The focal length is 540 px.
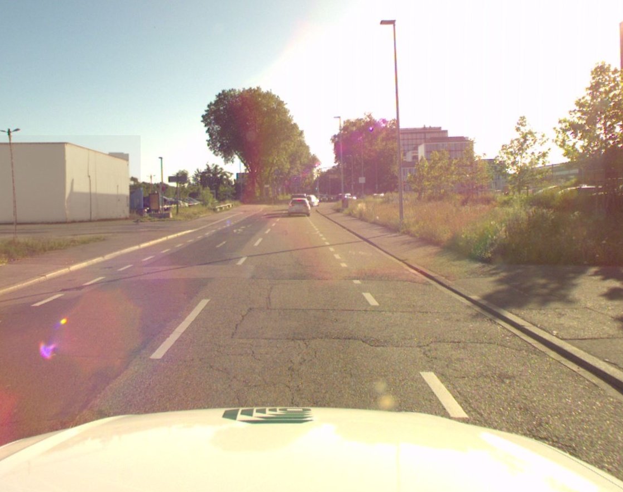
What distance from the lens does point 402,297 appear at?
8.28 metres

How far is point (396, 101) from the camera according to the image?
22.2 meters

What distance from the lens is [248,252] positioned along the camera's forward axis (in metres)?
14.2

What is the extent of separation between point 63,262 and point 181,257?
2.98 meters

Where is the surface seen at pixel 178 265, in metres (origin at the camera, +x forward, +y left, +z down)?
(11.84, 3.01, 0.41)

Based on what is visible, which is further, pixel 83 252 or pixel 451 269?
pixel 83 252

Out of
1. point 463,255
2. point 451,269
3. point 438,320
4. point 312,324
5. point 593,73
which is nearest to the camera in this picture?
point 312,324

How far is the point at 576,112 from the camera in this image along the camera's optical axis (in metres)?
22.4

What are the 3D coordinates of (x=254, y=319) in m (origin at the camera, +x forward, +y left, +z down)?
(6.76, 0.75, 0.88)

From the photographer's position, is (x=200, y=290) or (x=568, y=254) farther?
(x=568, y=254)

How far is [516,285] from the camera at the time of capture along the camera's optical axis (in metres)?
9.16

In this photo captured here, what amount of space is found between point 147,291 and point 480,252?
791 centimetres

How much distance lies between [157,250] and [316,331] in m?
10.5

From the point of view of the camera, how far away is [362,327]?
6.37 metres

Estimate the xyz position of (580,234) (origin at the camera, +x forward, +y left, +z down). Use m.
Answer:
(14.42, -6.67, -0.34)

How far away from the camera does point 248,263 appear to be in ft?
39.5

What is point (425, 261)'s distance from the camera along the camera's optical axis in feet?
41.0

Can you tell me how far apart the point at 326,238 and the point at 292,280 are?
30.1 ft

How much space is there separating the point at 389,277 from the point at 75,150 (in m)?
18.0

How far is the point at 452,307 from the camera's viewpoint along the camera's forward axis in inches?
302

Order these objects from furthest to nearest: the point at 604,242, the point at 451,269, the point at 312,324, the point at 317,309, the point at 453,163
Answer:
the point at 453,163
the point at 604,242
the point at 451,269
the point at 317,309
the point at 312,324

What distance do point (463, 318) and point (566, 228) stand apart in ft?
30.1

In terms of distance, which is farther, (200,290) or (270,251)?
(270,251)
